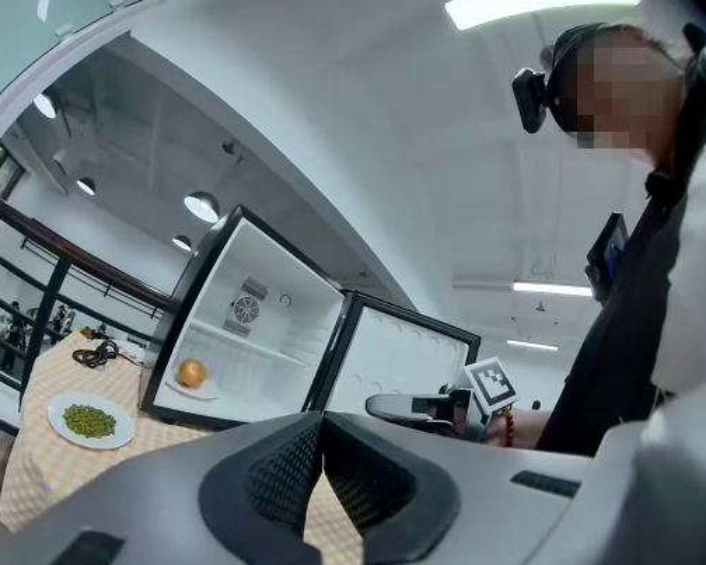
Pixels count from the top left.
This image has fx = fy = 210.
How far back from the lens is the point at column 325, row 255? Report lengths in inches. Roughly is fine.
167 inches.

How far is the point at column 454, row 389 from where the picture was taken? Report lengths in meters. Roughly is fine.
0.23 meters.

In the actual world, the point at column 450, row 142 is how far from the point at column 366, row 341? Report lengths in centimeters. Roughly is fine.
269 centimeters.

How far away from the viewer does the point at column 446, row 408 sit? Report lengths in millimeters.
221 millimeters.

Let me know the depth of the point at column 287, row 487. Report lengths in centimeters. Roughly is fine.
6 centimeters.

